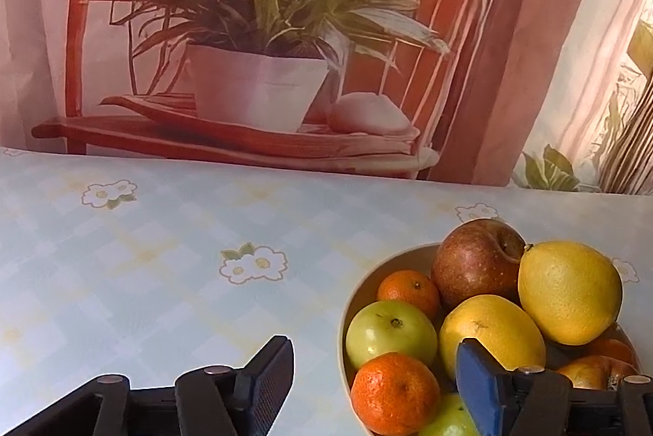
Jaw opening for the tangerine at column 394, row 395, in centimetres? 3.8 cm
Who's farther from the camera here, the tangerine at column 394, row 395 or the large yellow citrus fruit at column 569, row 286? the large yellow citrus fruit
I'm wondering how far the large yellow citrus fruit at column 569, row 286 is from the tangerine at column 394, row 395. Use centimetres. 10.8 cm
